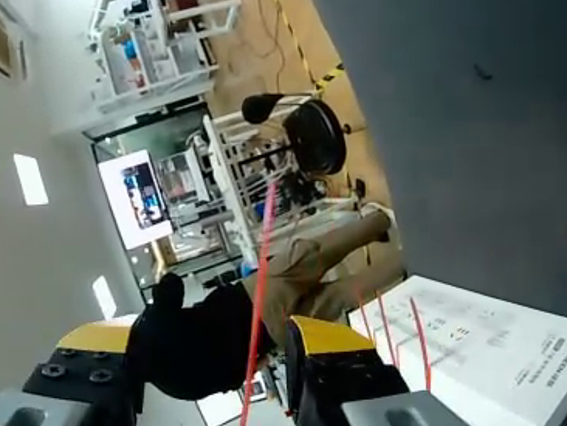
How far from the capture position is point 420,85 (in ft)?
0.94

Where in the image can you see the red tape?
(256, 327)

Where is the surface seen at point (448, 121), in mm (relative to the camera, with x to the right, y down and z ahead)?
(161, -80, 275)

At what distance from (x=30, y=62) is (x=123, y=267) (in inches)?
153.61

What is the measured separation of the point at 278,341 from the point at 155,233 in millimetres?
1171

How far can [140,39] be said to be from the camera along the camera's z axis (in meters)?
3.68

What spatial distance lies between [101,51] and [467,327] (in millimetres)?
4726

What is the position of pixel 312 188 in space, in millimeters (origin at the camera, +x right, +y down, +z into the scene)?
(230, -193, 2598)

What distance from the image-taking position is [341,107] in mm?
1828

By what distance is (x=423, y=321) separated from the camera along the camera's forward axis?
0.30m

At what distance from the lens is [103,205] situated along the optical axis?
196.70 inches

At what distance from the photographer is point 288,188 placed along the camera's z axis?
2959mm

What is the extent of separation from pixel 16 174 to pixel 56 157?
130.7 centimetres

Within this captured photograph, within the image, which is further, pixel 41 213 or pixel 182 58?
pixel 182 58

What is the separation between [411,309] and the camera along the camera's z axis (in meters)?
0.34

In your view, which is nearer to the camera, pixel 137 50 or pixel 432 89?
pixel 432 89

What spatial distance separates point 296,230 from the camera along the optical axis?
198.8 centimetres

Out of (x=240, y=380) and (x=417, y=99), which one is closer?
(x=417, y=99)
